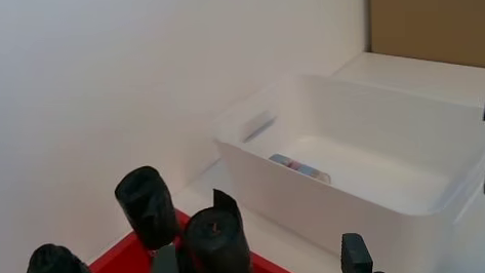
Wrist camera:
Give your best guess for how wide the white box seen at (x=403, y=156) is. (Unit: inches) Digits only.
12
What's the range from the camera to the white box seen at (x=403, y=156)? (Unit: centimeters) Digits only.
55
